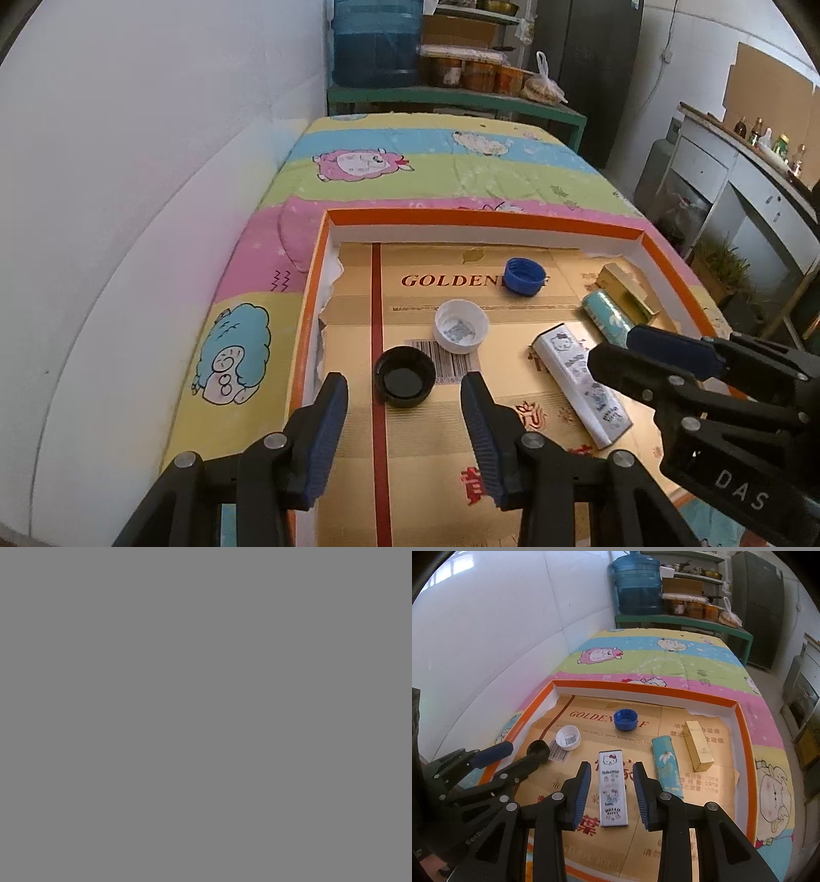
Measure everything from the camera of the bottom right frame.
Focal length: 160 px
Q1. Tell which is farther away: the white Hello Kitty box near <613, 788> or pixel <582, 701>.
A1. Pixel <582, 701>

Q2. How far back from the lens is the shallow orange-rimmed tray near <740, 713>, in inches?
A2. 6.1 in

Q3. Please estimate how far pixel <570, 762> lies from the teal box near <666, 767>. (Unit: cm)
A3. 10.6 cm

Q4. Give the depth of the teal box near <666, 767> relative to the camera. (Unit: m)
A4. 0.144 m

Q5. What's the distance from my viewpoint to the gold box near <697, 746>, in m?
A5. 0.149 m

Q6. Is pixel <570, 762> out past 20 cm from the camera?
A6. No

